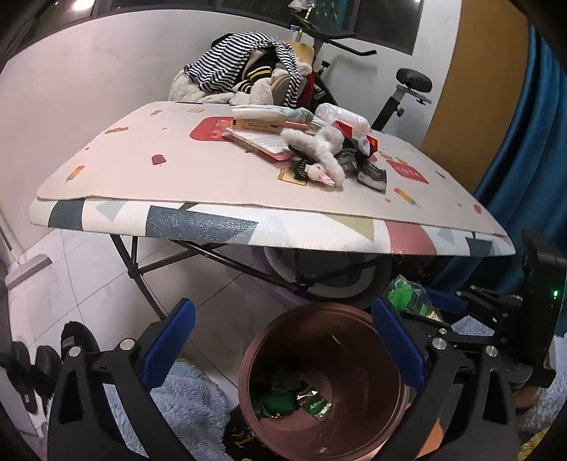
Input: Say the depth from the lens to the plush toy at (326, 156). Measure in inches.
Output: Estimated at 10.6 in.
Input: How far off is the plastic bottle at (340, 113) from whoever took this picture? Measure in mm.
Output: Approximately 361 mm.
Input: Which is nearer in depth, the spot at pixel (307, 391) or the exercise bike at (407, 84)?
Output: Should be the spot at pixel (307, 391).
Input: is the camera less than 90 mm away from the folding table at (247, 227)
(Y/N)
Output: N.
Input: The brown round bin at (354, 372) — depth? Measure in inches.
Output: It's roughly 15.0 in from the lens.
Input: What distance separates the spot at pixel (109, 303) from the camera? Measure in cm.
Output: The spot at pixel (109, 303) sits about 54.5 cm away.
